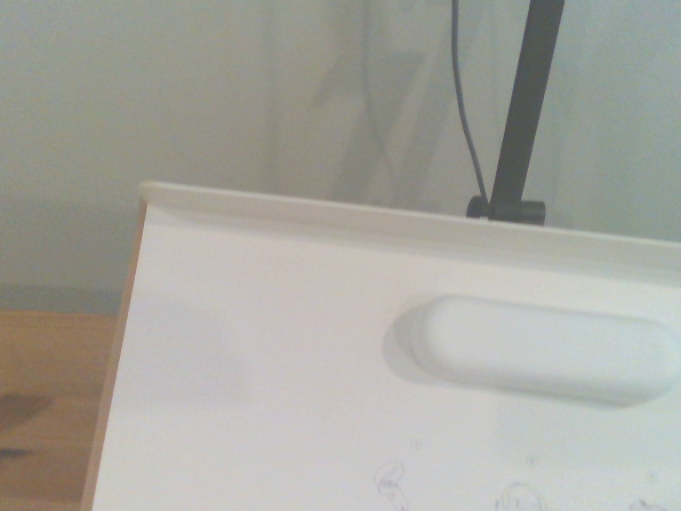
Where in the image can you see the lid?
(402,220)

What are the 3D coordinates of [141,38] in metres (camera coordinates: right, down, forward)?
(-0.208, -0.227, 0.729)

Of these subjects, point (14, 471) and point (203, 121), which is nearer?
point (14, 471)

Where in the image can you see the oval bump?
(545, 346)

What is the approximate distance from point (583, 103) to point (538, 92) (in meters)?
0.167

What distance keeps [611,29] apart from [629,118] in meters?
0.105

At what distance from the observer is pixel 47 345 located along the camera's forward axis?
1.890ft

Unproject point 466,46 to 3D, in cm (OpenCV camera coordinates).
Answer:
(13.0, -21.5, 72.1)

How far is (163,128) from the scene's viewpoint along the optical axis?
792 mm

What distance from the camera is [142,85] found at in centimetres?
76.1

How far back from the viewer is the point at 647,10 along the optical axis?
690 mm

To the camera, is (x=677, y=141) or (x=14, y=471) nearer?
(x=14, y=471)

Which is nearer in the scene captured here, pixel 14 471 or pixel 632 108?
pixel 14 471

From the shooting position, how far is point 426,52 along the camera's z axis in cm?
72.5

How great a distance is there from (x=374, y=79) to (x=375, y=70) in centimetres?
1.0

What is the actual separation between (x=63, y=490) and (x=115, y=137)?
17.46 inches

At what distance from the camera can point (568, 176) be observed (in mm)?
806

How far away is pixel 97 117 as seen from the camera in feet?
2.581

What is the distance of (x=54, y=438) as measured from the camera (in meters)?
0.512
